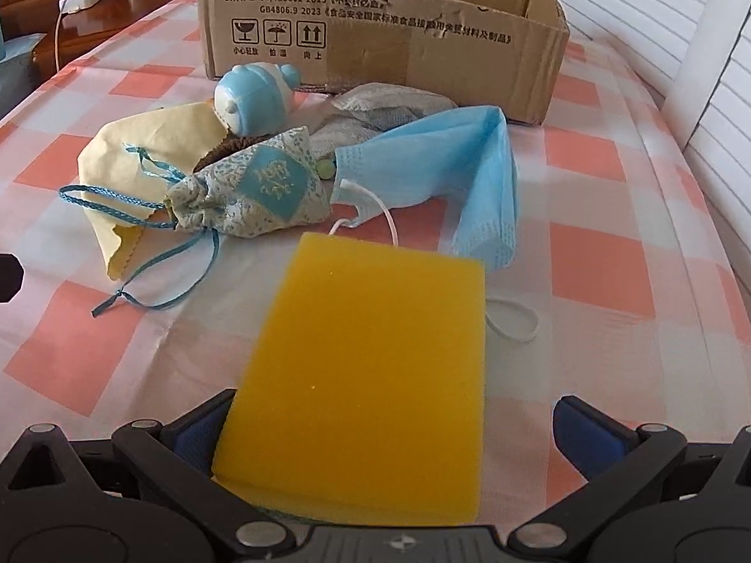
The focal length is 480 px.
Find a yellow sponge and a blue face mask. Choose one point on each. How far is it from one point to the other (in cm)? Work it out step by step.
Yellow sponge: pixel (356, 414), depth ≈ 12.2 cm
Blue face mask: pixel (455, 153), depth ≈ 19.9 cm
Gap in the image plane ≈ 9.7 cm
Depth gap = 19.9 − 12.2 = 7.7 cm
Distance = √(gap in the image plane² + depth gap²) = √(9.7² + 7.7²) = 12.4 cm
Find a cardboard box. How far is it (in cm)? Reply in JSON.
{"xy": [476, 32], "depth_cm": 25.8}
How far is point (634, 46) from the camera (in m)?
0.47
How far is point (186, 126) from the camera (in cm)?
23.7
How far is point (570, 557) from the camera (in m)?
0.06
